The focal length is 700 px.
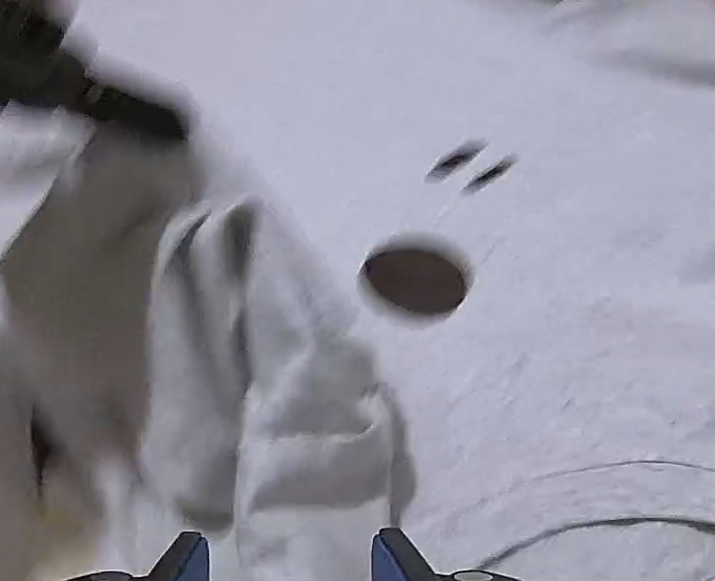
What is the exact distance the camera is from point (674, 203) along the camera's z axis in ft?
0.94

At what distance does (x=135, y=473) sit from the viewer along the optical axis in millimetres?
262

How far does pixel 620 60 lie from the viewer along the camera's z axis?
1.162ft

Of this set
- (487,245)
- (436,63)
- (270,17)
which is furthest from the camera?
(270,17)

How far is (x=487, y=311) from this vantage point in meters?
0.28

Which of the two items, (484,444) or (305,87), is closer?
(484,444)

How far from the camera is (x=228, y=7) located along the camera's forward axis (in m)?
0.50

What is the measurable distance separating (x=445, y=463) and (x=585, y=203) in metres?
0.14

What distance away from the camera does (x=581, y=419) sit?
246 millimetres

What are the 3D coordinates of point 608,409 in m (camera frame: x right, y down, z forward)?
(0.093, 0.041, 0.246)

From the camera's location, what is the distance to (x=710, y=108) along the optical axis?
1.056ft

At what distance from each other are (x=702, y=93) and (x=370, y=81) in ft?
0.60

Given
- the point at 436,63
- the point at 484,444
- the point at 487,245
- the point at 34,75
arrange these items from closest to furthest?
the point at 34,75 → the point at 484,444 → the point at 487,245 → the point at 436,63

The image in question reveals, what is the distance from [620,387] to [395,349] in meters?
0.09

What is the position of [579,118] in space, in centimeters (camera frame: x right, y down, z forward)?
(11.1, -8.7, 33.5)

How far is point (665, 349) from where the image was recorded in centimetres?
25.3

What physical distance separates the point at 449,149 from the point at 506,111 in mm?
39

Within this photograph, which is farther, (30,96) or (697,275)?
(697,275)

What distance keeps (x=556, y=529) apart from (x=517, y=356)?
2.73 inches

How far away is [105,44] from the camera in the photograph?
49.9 centimetres

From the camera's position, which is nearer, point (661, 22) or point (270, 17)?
point (661, 22)

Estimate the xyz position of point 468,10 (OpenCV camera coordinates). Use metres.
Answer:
(0.073, -0.177, 0.419)

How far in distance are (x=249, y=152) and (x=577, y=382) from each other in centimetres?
21.5
